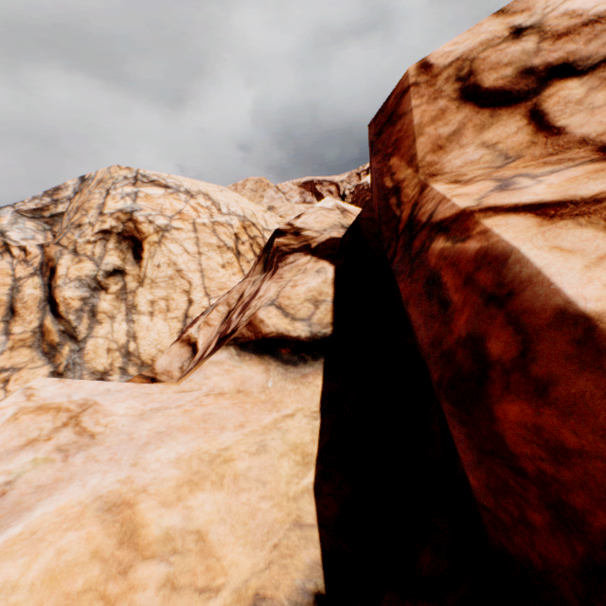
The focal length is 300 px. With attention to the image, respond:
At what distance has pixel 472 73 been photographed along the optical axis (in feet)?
12.5

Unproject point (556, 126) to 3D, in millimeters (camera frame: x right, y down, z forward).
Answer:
(2488, -1735, 2977)

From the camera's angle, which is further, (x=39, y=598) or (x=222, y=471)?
(x=222, y=471)

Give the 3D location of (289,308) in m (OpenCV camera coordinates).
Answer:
(-0.21, 0.08, 4.70)

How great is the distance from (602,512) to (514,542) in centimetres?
61

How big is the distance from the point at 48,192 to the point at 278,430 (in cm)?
2181

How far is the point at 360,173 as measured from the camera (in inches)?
2387

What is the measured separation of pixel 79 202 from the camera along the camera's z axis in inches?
635

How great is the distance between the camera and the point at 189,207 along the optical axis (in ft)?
51.0

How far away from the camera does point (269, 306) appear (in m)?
4.65

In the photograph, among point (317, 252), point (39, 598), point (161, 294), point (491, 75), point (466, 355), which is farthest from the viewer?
point (161, 294)

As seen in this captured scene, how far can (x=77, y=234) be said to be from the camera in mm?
13703

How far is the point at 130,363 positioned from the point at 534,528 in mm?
14064

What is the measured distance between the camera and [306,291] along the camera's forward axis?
4.88m

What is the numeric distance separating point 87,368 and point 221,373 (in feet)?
36.3

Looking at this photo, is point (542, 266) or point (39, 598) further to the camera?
point (39, 598)

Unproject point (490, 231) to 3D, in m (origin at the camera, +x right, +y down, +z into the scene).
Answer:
(1.30, -0.50, 2.11)

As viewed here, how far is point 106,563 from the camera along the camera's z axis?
2.40 metres

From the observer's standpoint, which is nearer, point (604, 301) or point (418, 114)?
point (604, 301)

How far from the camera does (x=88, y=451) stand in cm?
324

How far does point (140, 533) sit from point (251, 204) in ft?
59.9

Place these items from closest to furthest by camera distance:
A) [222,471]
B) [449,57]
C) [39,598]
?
[39,598]
[222,471]
[449,57]

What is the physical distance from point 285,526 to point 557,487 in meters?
2.34
